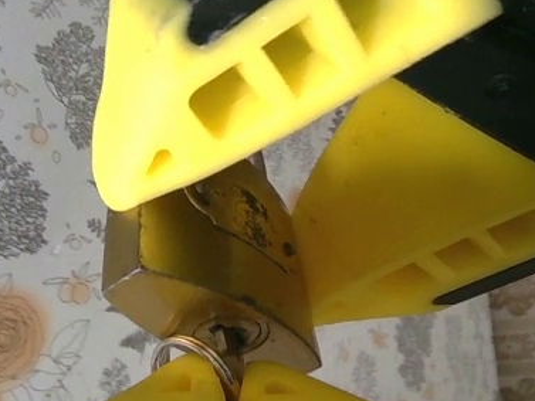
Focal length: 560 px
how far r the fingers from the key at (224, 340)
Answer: 0.9 cm
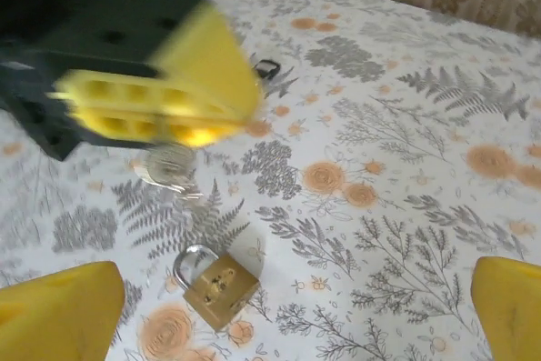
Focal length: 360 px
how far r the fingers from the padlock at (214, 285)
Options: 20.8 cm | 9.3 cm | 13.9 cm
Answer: 20.8 cm
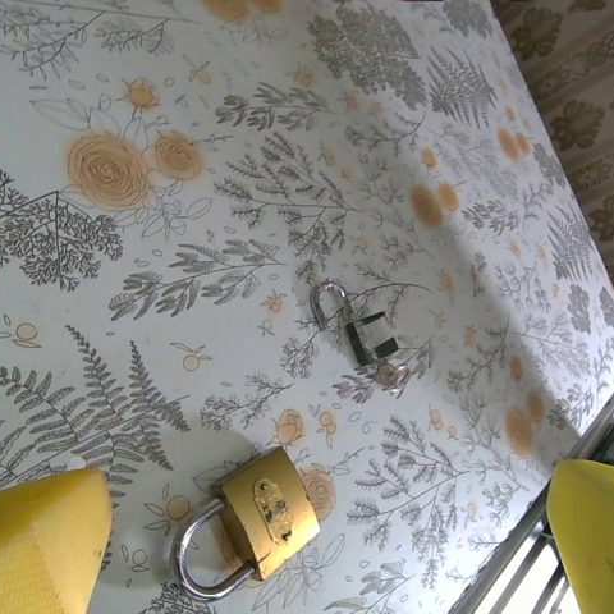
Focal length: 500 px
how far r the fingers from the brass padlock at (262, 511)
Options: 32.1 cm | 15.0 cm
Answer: 15.0 cm
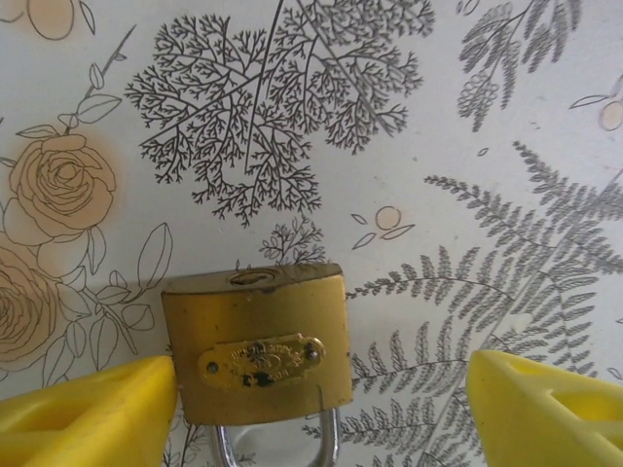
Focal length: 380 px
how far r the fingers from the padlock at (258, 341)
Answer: 1.8 cm
